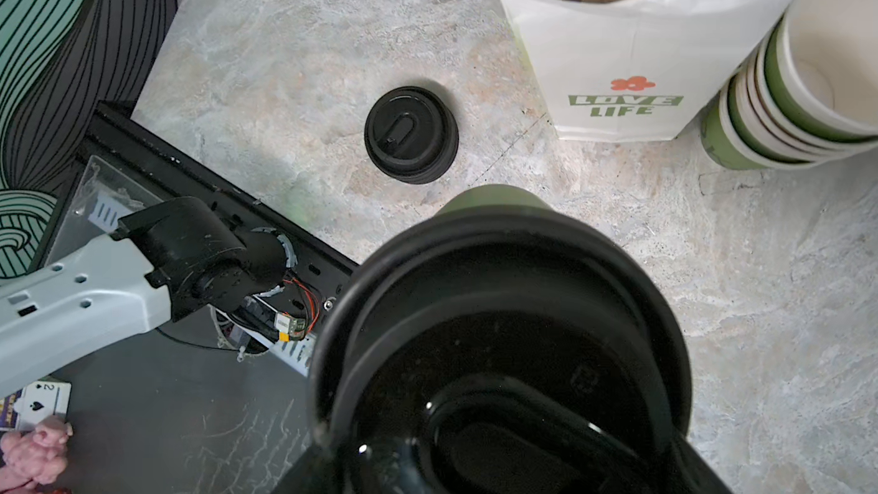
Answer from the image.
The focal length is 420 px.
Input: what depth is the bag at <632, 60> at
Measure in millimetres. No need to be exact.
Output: approx. 217 millimetres
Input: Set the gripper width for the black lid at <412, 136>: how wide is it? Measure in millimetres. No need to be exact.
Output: approx. 91 millimetres
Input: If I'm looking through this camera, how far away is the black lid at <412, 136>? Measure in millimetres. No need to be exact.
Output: approx. 405 millimetres
